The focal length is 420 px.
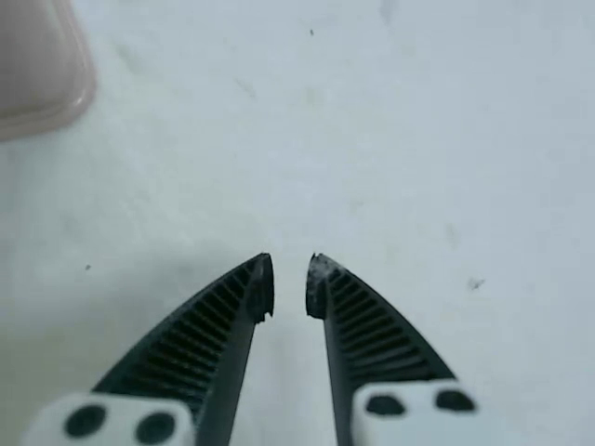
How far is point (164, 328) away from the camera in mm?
100

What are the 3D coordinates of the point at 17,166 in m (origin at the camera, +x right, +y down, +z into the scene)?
(-0.107, -0.021, 0.155)

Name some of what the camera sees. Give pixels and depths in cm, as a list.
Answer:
- basket [37,65]: 14.6 cm

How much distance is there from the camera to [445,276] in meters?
0.20

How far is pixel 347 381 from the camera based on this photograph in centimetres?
8.7

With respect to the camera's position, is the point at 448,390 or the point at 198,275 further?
the point at 198,275

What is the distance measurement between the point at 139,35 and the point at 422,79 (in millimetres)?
131

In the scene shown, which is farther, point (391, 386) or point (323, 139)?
point (323, 139)

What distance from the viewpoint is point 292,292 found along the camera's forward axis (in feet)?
0.57

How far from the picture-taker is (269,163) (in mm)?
180

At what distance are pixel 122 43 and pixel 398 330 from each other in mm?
157

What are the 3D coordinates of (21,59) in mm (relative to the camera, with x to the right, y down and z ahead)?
(-99, -57, 145)

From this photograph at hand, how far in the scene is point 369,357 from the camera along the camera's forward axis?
0.09m

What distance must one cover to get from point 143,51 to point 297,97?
0.218ft

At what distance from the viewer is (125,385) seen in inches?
3.37

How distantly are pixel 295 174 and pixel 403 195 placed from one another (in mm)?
52

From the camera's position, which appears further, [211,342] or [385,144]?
[385,144]

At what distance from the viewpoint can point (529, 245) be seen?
0.690ft
